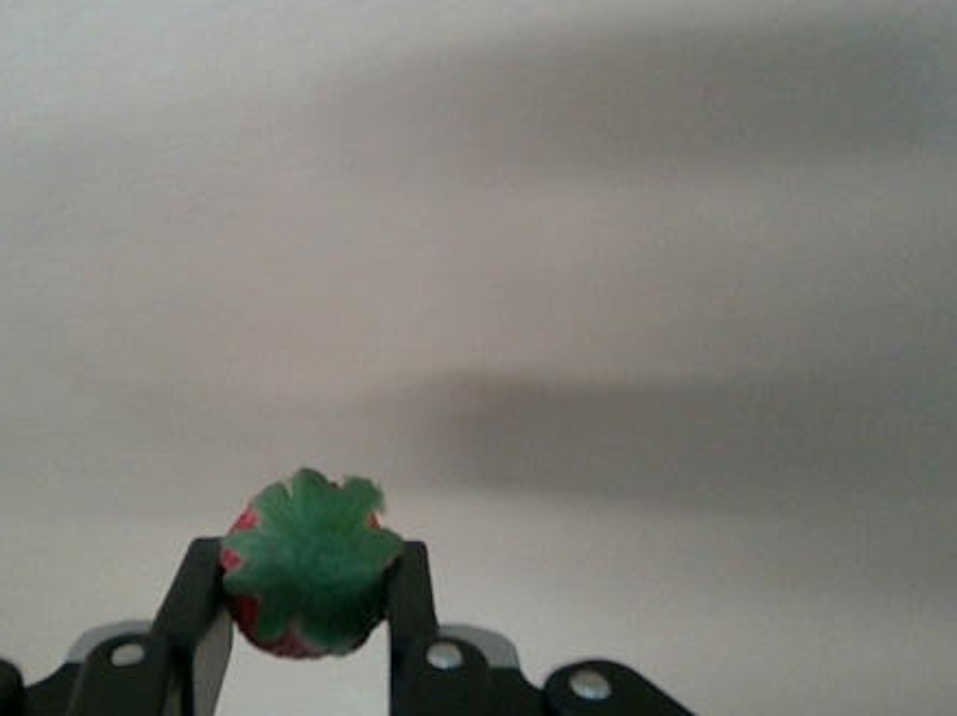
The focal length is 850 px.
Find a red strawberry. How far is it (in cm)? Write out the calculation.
Location: (306, 553)
Edge pixels: (311, 470), (311, 655)
Apparent size = 655 - 470 = 185 px
True size ~ 3.1 cm
Depth = focal length * true size / apparent size = 850 * 3.1 / 185 = 14.2 cm
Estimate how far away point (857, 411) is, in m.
0.20
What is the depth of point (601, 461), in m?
0.21
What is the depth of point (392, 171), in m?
0.19
